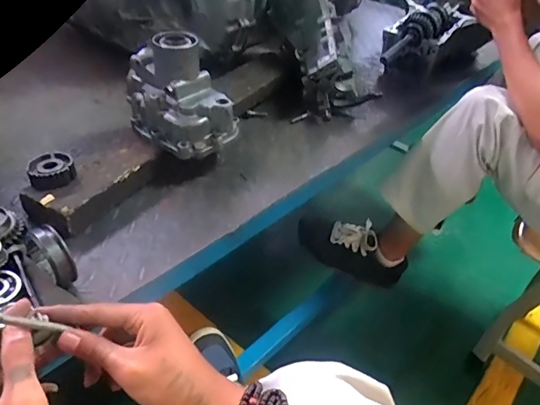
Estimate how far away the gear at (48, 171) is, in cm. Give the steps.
Edge pixels: (26, 170), (76, 170)
True size ~ 6.5 cm
Size in pixels = 76 - 26 = 50 px
Focal length ~ 460 px
Depth = focal length * true size / size in pixels = 460 * 6.5 / 50 = 59.8 cm
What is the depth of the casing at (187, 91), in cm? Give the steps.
Edge pixels: (184, 31), (184, 160)
True size ~ 18.7 cm
Size in pixels = 160 - 31 = 129 px
Depth = focal length * true size / size in pixels = 460 * 18.7 / 129 = 66.7 cm
